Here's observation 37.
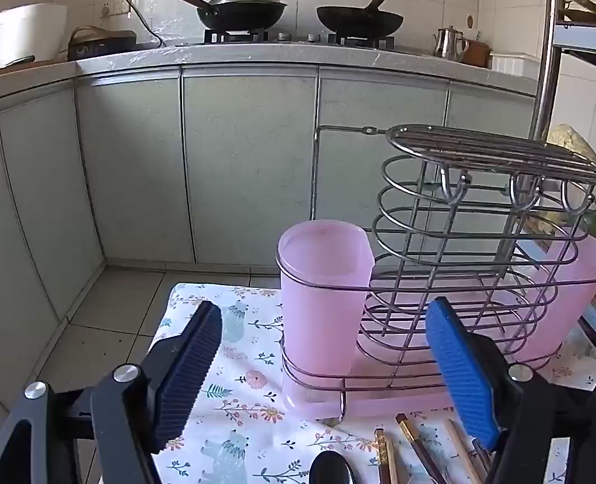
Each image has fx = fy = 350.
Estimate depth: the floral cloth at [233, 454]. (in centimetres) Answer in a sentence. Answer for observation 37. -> The distance from the camera to the floral cloth at [233, 454] is 24.2 centimeters.
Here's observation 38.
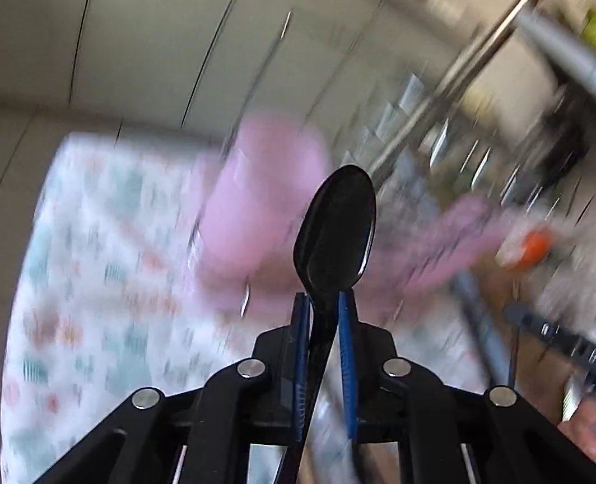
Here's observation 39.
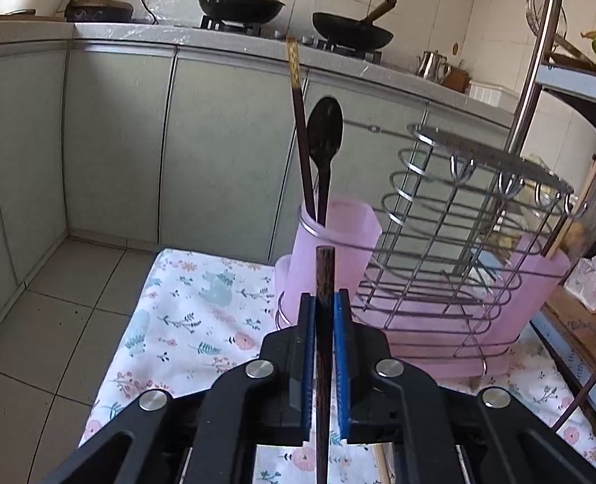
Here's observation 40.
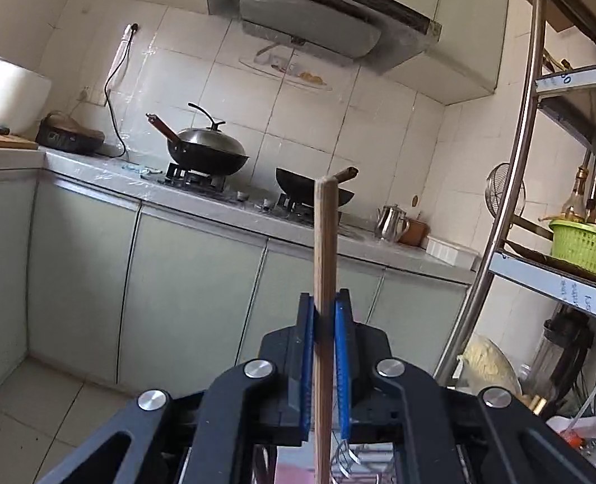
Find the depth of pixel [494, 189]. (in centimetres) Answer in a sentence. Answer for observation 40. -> The picture puts pixel [494, 189] at a depth of 66.0 centimeters.
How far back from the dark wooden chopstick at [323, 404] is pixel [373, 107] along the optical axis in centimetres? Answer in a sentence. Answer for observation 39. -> From the viewpoint, pixel [373, 107] is farther than the dark wooden chopstick at [323, 404] by approximately 85.1 centimeters.
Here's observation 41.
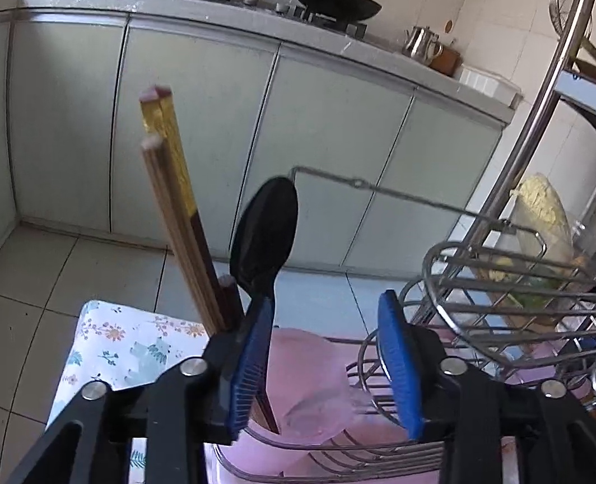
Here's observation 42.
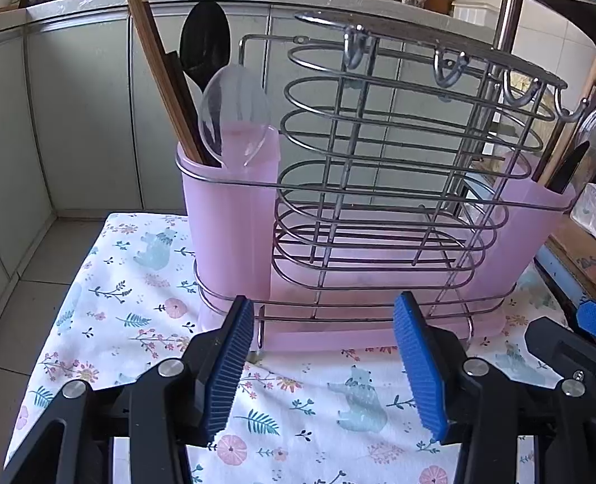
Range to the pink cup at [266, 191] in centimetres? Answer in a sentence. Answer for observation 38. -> The z-distance from the camera to the pink cup at [266, 191] is 18.1 centimeters.
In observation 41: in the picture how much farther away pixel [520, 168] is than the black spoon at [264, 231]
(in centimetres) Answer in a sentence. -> The difference in camera distance, pixel [520, 168] minus the black spoon at [264, 231], is 35.9 centimeters.
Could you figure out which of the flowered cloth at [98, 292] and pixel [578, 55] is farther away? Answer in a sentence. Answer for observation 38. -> In terms of distance to the camera, between the flowered cloth at [98, 292] and pixel [578, 55] the larger belongs to pixel [578, 55].
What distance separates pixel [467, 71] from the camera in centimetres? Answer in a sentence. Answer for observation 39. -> Pixel [467, 71] lies at roughly 131.4 centimeters from the camera.
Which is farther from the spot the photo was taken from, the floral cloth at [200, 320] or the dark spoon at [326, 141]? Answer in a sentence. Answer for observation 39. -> Checking the floral cloth at [200, 320] against the dark spoon at [326, 141], the farther from the camera turns out to be the floral cloth.
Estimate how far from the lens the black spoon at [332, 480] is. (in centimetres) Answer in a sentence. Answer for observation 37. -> The distance between the lens and the black spoon at [332, 480] is 21.5 centimeters.
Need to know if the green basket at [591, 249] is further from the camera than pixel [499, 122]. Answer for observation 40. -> no
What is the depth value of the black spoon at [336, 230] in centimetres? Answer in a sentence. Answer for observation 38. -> Relative to the camera, the black spoon at [336, 230] sits at a depth of 12.9 centimeters.
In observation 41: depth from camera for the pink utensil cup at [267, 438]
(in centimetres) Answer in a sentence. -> The distance from the camera to the pink utensil cup at [267, 438] is 13.0 centimeters.
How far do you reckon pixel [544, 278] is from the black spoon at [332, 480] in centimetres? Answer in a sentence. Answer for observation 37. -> Going straight from pixel [544, 278] to the black spoon at [332, 480] covers 23.1 centimeters.
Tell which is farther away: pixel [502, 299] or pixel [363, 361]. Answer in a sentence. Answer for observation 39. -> In terms of distance to the camera, between pixel [502, 299] and pixel [363, 361] the larger belongs to pixel [502, 299].
